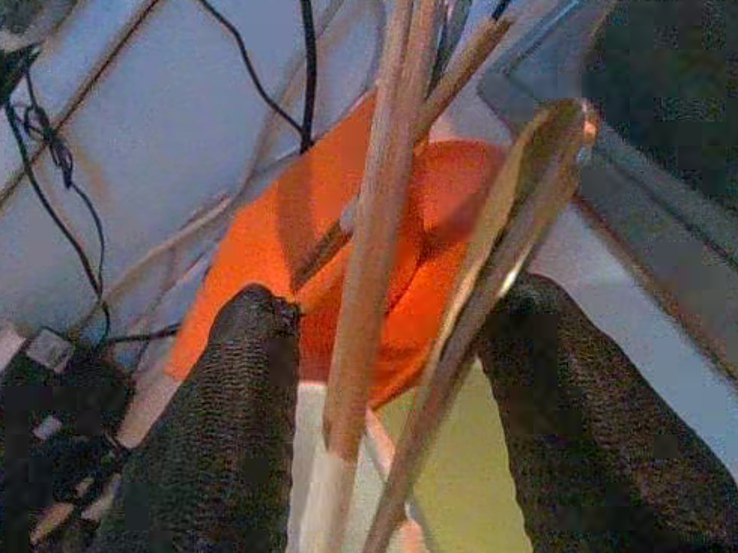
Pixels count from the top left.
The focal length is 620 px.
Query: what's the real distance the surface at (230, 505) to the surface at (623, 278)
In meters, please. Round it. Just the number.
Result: 0.18
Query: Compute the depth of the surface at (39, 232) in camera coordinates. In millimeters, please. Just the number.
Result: 513
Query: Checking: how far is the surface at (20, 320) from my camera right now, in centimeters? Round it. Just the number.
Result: 57
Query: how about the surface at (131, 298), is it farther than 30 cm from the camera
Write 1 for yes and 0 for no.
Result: 1
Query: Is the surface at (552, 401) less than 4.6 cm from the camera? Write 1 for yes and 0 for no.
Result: 0
